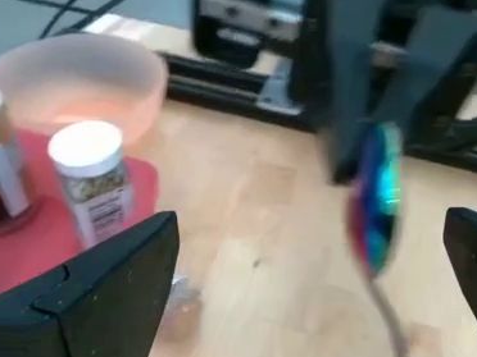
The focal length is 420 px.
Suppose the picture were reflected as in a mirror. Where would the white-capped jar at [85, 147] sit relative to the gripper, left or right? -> Right
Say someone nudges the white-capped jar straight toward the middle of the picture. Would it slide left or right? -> Right
